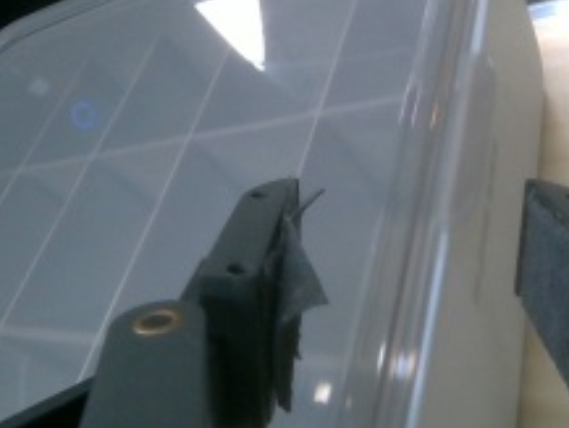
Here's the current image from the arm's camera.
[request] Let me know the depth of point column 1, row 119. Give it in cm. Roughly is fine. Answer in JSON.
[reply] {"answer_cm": 32}
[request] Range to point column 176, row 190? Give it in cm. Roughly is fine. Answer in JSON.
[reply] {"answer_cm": 22}
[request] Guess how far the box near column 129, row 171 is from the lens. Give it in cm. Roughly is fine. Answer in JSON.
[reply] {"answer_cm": 24}
